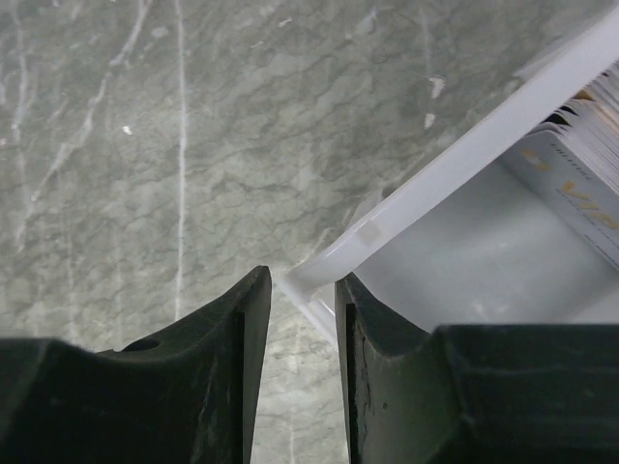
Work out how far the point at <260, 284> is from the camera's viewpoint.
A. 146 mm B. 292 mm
A
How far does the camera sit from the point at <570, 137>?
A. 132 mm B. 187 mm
A
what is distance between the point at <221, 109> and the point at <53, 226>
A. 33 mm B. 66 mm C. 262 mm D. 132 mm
D
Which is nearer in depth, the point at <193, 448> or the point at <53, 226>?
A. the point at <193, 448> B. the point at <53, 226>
A
